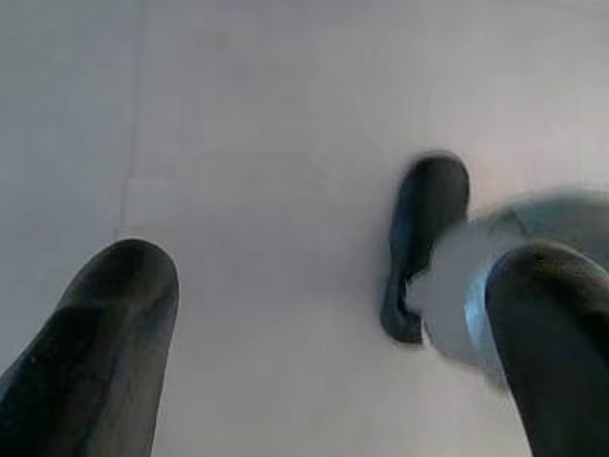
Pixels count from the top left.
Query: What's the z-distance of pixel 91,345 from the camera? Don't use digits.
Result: three inches
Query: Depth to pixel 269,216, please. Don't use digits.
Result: twenty-four inches
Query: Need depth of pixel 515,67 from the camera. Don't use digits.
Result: twenty-three inches
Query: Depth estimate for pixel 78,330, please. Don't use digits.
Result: three inches
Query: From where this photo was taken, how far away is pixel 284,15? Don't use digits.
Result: twenty-three inches
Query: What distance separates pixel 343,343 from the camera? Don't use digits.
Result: twenty-five inches
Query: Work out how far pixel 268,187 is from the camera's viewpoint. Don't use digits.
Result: twenty-four inches
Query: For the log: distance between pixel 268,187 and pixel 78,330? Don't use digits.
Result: twenty-one inches
